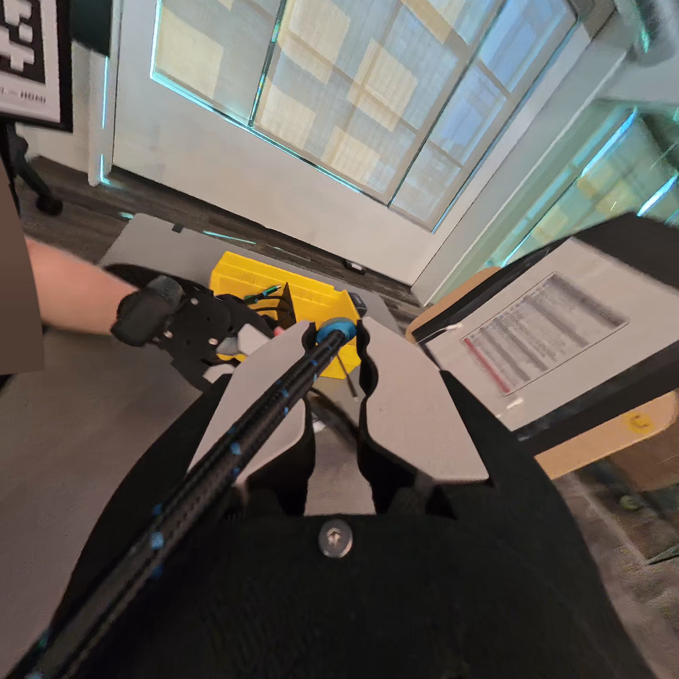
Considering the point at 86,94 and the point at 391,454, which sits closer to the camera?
the point at 391,454

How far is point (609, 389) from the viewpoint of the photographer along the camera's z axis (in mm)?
347

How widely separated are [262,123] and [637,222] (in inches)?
109.65

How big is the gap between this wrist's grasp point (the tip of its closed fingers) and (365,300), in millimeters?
845

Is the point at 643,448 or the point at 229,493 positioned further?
the point at 643,448

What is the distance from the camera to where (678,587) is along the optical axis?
5.883 feet

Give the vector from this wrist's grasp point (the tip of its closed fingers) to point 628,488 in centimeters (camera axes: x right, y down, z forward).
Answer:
(253.0, 130.9, 234.4)

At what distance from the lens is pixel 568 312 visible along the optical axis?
0.412m

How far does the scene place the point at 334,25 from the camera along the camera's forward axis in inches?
84.31

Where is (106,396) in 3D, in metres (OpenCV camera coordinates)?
(-0.292, 0.072, 0.357)

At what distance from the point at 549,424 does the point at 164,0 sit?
3101 millimetres

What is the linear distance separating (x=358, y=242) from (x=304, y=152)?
3.497ft

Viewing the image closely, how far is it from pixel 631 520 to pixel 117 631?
329.2cm

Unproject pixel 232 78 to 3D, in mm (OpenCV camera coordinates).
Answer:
(-816, -1995, 2179)

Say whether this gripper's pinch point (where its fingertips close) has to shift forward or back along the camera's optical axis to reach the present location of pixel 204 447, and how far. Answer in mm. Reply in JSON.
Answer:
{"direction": "back", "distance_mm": 74}

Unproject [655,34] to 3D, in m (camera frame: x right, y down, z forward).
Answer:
(2.287, -2.213, 2.064)

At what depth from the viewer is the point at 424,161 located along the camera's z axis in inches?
116.70

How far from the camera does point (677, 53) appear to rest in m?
2.133

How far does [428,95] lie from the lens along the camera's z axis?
2595mm

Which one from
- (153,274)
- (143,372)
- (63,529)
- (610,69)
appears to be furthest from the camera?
(610,69)

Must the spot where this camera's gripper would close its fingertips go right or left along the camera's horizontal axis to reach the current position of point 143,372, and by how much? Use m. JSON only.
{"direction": "left", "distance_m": 0.277}

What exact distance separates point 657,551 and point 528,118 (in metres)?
3.803

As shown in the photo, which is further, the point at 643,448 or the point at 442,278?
the point at 442,278

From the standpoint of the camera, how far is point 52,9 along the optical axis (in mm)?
584

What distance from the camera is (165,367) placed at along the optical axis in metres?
0.427

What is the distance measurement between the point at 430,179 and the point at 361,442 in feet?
11.980

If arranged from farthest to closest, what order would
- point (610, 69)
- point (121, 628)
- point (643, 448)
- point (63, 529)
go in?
1. point (610, 69)
2. point (643, 448)
3. point (63, 529)
4. point (121, 628)
